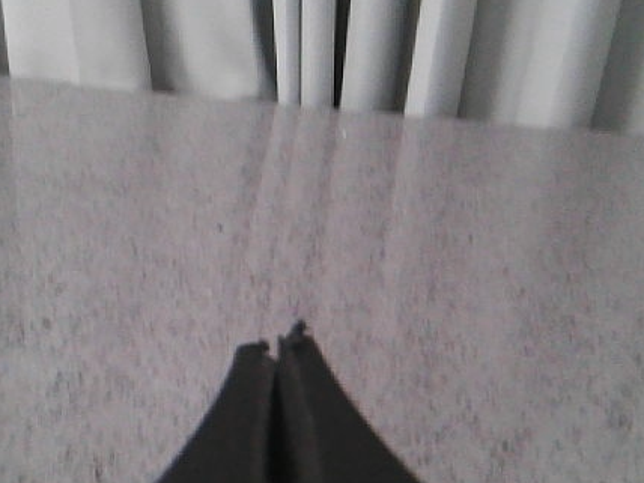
Q1. Give the 3D distance separating the spot at pixel <363, 0> and the spot at pixel <637, 246>. In centimetres, please. Number only.
A1. 32.0

Q2. Compute the norm of the vector from the spot at pixel <616, 77> to the spot at pixel <510, 194>. In centimetres, please. Number only.
A2. 24.0

Q3. Find the distance between the spot at pixel <363, 0> and the camera. In centimetres, please. Number only.
A3. 63.0

Q4. please estimate depth for the spot at pixel <194, 470>
In centimetres, please. Number only.
A4. 7.9

